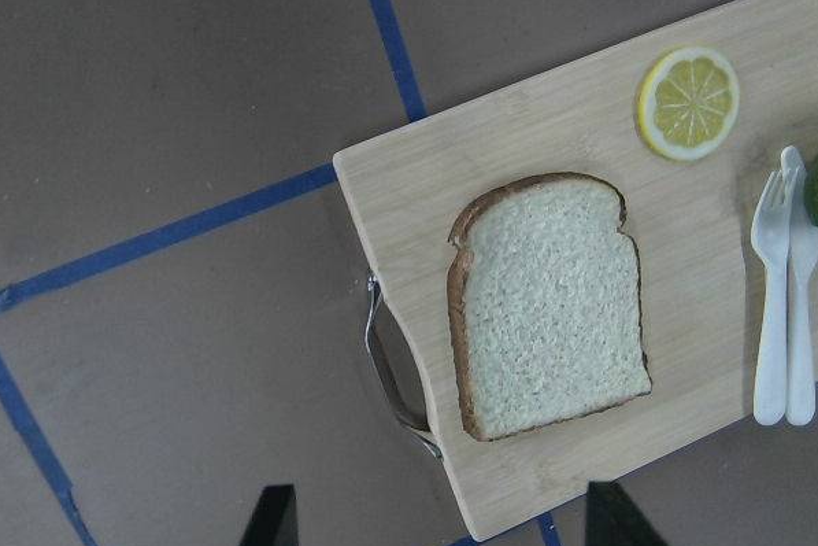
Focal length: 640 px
the bread located at x=543, y=279 lateral position vs fingertips:
6.6 cm to the right
gripper line to the bread located at x=543, y=279, vertical (wrist cam):
3.9 cm up
forward reach from the jaw tips to the bread located at x=543, y=279:
17.6 cm
